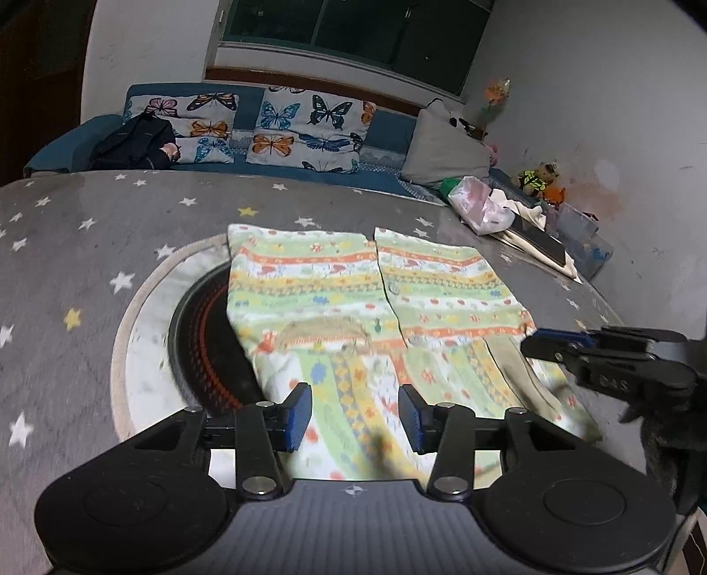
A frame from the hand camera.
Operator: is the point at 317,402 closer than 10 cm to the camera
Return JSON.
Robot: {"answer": false}
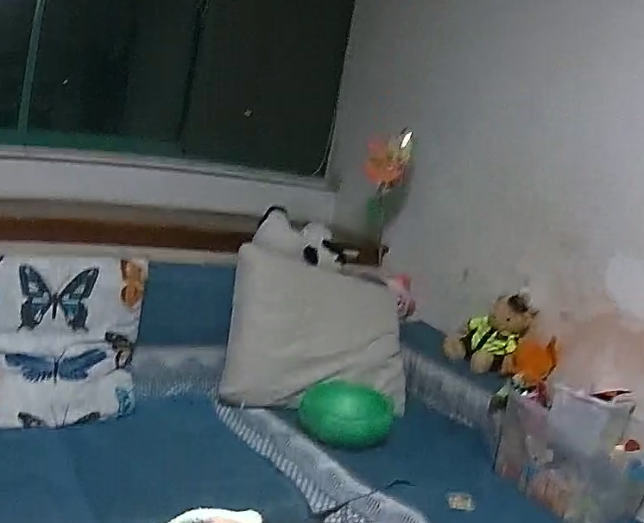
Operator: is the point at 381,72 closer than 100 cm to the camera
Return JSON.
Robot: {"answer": false}
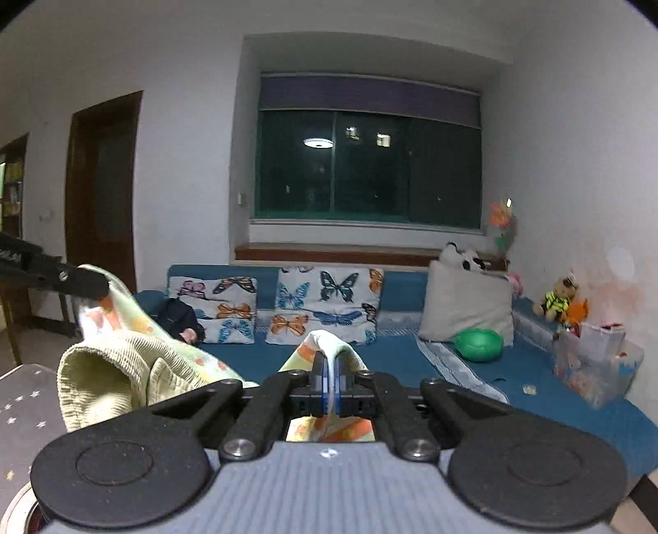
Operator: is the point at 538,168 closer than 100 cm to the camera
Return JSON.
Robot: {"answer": false}
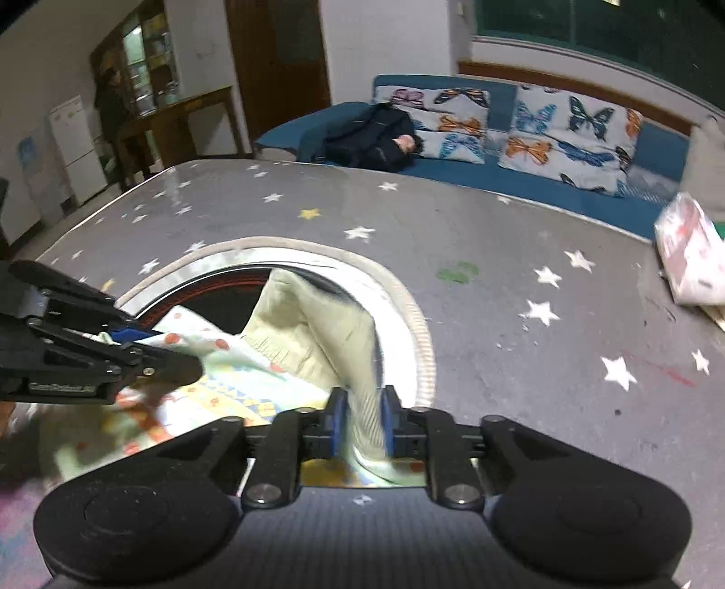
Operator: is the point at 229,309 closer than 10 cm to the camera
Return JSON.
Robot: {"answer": false}
